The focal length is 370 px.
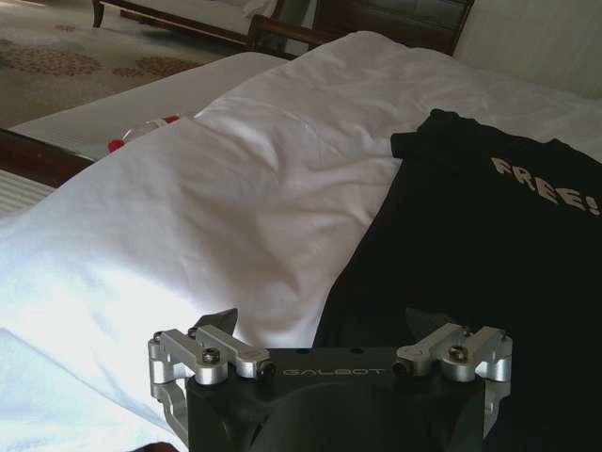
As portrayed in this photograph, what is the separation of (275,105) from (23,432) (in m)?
0.431

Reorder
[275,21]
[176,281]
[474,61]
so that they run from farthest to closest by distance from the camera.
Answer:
[474,61], [275,21], [176,281]

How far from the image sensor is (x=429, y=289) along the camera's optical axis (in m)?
0.325

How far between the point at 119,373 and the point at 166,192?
141mm

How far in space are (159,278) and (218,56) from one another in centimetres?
339.6

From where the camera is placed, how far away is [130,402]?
0.262 m

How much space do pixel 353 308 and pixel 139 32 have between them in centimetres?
395.7

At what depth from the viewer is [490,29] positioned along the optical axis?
308.8 cm

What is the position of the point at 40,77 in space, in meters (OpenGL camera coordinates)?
(-1.503, 0.884, -2.115)

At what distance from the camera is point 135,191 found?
299 mm

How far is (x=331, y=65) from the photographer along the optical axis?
0.892 m

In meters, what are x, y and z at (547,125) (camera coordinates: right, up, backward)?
(0.602, 0.259, -0.899)

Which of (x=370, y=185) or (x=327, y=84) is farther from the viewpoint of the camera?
(x=327, y=84)

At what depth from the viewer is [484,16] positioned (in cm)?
305.0

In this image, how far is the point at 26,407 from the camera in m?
0.276

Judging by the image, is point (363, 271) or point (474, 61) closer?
point (363, 271)

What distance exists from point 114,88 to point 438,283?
2.421 metres

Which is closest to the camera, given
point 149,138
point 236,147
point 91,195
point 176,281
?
point 176,281

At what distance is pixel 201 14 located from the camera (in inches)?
115.96

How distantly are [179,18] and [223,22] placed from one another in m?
0.389

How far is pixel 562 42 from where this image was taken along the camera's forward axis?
3002mm

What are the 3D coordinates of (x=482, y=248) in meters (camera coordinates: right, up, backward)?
(0.186, -0.017, -0.382)

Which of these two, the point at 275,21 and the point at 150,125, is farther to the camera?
the point at 275,21
